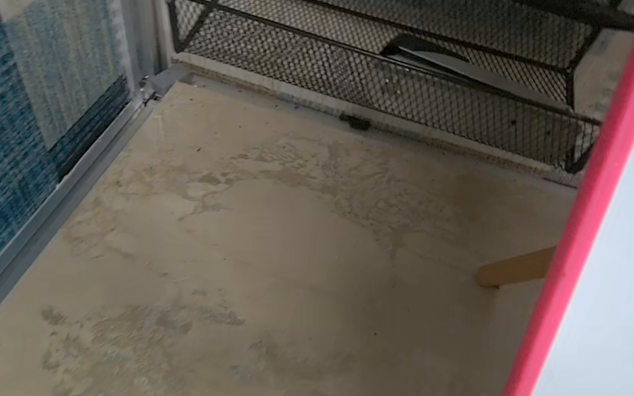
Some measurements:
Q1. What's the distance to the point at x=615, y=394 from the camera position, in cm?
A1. 14 centimetres

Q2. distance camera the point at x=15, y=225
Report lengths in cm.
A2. 35 centimetres

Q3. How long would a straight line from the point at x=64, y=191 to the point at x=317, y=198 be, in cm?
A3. 21 centimetres

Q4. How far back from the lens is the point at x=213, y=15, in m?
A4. 0.45 metres

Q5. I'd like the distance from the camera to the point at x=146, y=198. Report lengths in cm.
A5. 38 centimetres

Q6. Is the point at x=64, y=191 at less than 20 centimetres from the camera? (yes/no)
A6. no

